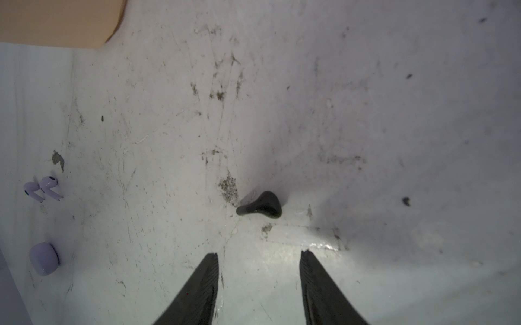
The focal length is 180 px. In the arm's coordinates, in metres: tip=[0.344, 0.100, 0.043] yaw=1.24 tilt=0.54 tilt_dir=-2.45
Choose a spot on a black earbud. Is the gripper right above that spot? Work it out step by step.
Black earbud: pixel (260, 205)
Spot straight below the gripper: (274, 231)
Error right in the image ≈ -0.007 m
Error up in the image ≈ 0.018 m
Image right, in the arm's axes = (cos(yaw), sin(yaw)) = (cos(1.24), sin(1.24)) = (0.325, 0.946)
Image up, in the arm's axes = (-sin(yaw), cos(yaw)) = (-0.946, 0.325)
Move = error right × image right + error up × image up = -0.007 × (0.325, 0.946) + 0.018 × (-0.946, 0.325) = (-0.019, -0.001) m
Goal = tip + move = (0.344, 0.100) + (-0.019, -0.001) = (0.325, 0.099) m
Length of the move = √((-0.019)² + (-0.001)²) = 0.019 m
Lined up (within 0.02 m)? 0.019 < 0.02, so yes
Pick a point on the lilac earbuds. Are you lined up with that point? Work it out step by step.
Lilac earbuds: pixel (49, 182)
Spot straight below the gripper: (274, 231)
Error right in the image ≈ -0.305 m
Error up in the image ≈ -0.011 m, after correcting for the viewing angle (in raw pixels, the point is above the landing spot)
Image right, in the arm's axes = (cos(yaw), sin(yaw)) = (cos(1.24), sin(1.24)) = (0.325, 0.946)
Image up, in the arm's axes = (-sin(yaw), cos(yaw)) = (-0.946, 0.325)
Move = error right × image right + error up × image up = -0.305 × (0.325, 0.946) + (-0.011) × (-0.946, 0.325) = (-0.089, -0.292) m
Goal = tip + move = (0.344, 0.100) + (-0.089, -0.292) = (0.255, -0.192) m
Length of the move = √((-0.089)² + (-0.292)²) = 0.305 m
Lined up (within 0.02 m)? 0.305 ≥ 0.02, so no
